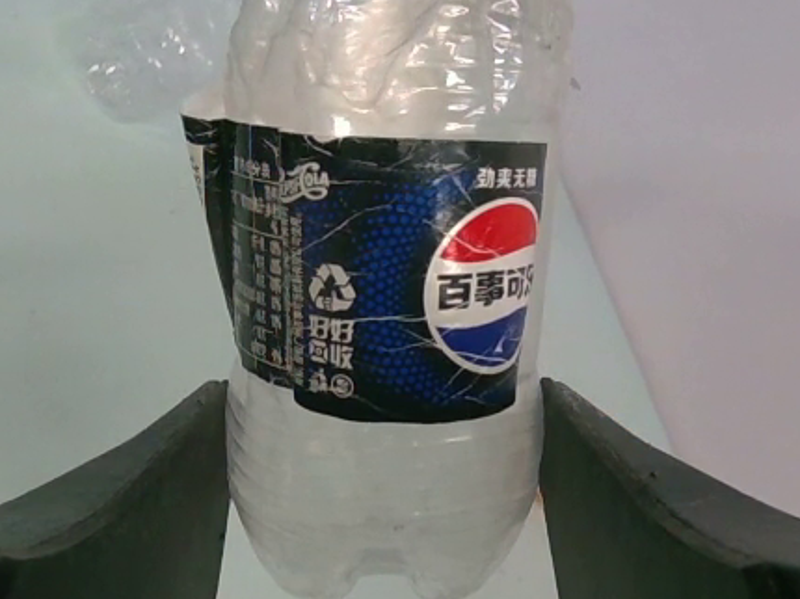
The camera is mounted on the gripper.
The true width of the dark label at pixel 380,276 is 2.0 inches.
